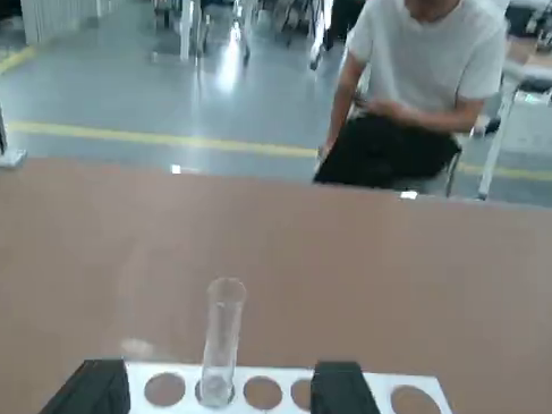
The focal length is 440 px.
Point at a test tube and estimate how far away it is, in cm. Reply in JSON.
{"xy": [221, 338], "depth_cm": 21.7}
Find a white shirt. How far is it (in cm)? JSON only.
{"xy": [418, 64], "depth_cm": 134.3}
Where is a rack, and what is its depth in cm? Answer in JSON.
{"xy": [400, 405], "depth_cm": 26.4}
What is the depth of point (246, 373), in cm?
26.3
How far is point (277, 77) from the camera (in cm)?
420.8
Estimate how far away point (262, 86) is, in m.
3.892
